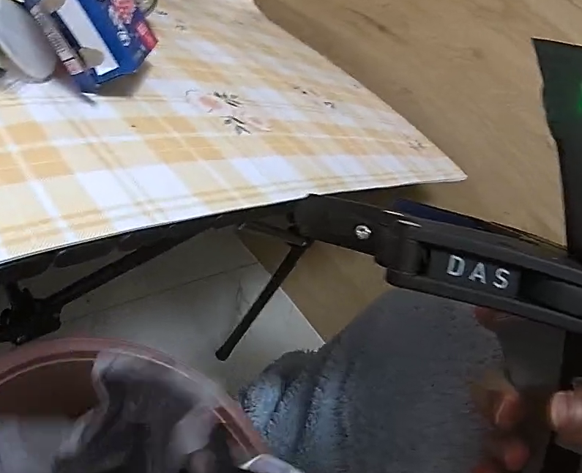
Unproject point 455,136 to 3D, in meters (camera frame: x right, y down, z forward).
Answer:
(0.292, -0.180, 0.741)

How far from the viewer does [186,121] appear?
0.945ft

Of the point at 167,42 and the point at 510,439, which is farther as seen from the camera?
the point at 167,42

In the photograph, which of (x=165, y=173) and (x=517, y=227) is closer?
(x=165, y=173)

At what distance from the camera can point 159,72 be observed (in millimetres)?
334

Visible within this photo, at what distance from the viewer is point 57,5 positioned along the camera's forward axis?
8.30 inches

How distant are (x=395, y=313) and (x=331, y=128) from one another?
0.20m

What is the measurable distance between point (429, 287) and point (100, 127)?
0.626 ft

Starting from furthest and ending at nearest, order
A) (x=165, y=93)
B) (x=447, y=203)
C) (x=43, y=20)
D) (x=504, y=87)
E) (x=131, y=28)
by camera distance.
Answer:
(x=447, y=203) → (x=504, y=87) → (x=165, y=93) → (x=131, y=28) → (x=43, y=20)

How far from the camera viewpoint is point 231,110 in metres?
0.34

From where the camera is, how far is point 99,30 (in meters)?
0.23

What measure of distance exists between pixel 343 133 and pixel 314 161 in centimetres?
11.4

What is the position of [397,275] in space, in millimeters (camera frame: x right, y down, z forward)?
(33, 11, 135)

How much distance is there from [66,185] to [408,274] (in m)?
0.15

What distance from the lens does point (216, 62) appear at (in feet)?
1.38

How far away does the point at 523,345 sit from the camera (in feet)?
0.58

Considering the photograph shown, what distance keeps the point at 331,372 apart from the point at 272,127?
0.20 m

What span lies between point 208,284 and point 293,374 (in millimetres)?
525

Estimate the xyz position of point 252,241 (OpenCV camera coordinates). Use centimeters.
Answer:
(-9.0, 1.3, 105.5)

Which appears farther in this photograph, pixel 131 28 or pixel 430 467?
pixel 131 28

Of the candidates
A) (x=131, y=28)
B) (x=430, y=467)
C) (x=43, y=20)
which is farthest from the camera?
(x=131, y=28)

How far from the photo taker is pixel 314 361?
1.258ft

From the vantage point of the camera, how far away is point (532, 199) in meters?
0.68
